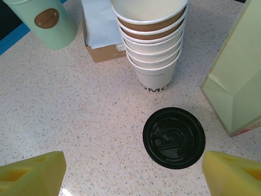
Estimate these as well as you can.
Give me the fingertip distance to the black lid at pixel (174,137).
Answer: Approximately 6.9in
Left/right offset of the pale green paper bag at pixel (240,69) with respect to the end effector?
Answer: Right by 5.6in
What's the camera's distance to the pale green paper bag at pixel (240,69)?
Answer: Approximately 8.2in
